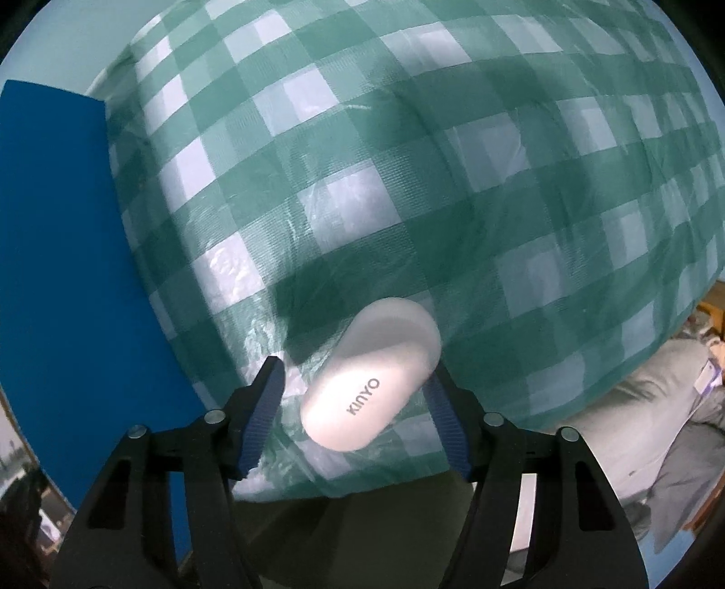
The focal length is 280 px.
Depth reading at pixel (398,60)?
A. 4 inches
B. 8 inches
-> A
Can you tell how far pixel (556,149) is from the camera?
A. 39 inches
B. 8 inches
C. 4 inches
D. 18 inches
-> C
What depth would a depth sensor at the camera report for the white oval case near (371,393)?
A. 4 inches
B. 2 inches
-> A
